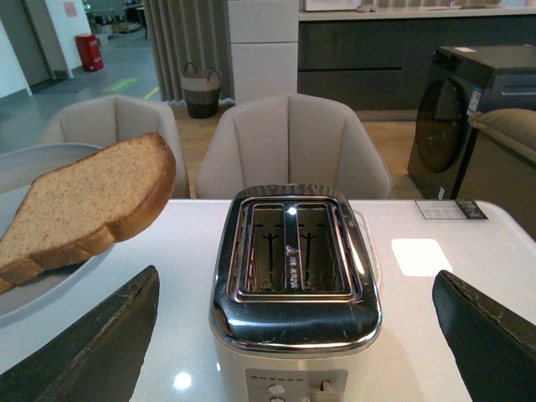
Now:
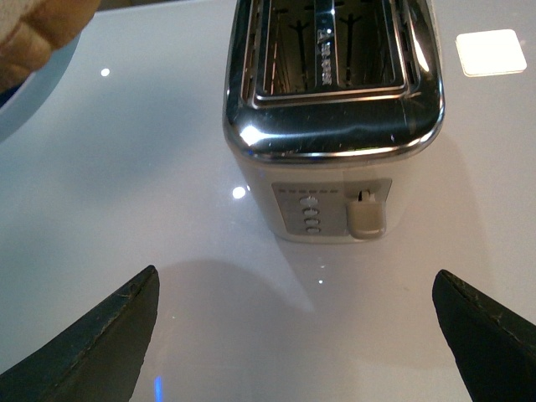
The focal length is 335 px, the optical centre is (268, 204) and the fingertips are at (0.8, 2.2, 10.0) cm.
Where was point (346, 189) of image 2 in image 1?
[309, 379]
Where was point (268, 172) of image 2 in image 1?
[243, 358]
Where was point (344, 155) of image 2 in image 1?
[308, 347]
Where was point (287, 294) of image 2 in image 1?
out of view
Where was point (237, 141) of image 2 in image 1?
[220, 328]
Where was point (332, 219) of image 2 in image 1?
out of view
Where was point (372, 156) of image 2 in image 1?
[330, 349]
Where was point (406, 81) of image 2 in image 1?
[352, 290]
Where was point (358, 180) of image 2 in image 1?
[320, 370]
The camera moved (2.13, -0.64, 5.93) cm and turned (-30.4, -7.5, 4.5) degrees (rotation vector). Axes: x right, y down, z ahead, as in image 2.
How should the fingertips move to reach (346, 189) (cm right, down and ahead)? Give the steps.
Same point in image 1: (309, 379)
Lens distortion: small
With the camera's turn undone = (309, 379) rotated by (30.4, 7.5, -4.5) degrees = (354, 184)
Disparity in x = 354 - 346 = 8 px, too small to triangulate
Depth by eye ≈ 23.0 cm
Right of the camera = (x - centre x) * depth / focal length = (346 - 268) * 23.0 / 335 = 5.4 cm
Down from the camera = (y - centre y) * depth / focal length = (189 - 204) * 23.0 / 335 = -1.0 cm
Offset = (right, down, depth) - fingertips = (5.4, -1.0, 23.0) - (0.8, 2.2, 10.0) = (4.6, -3.2, 13.0) cm
Between the fingers? no
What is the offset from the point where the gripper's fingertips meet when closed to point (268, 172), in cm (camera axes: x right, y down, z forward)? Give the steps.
Same point in image 1: (243, 358)
Lens distortion: small
With the camera's turn undone = (243, 358) rotated by (30.4, 7.5, -4.5) degrees = (293, 170)
Disparity in x = 293 - 268 = 25 px
Pixels from centre = 293 - 268 = 25 px
Depth = (focal length * move right - pixels from centre * move ahead) / disparity = (335 * 2.13 - 25 * 5.93) / 25 = (713.55 - 148.25) / 25 = 565.3 / 25 = 22.6 cm
Right of the camera = (x - centre x) * depth / focal length = (268 - 268) * 22.6 / 335 = 0.0 cm
Down from the camera = (y - centre y) * depth / focal length = (172 - 204) * 22.6 / 335 = -2.2 cm
Offset = (right, down, depth) - fingertips = (0.0, -2.2, 22.6) - (0.8, 2.2, 10.0) = (-0.8, -4.4, 12.6) cm
Between the fingers? no
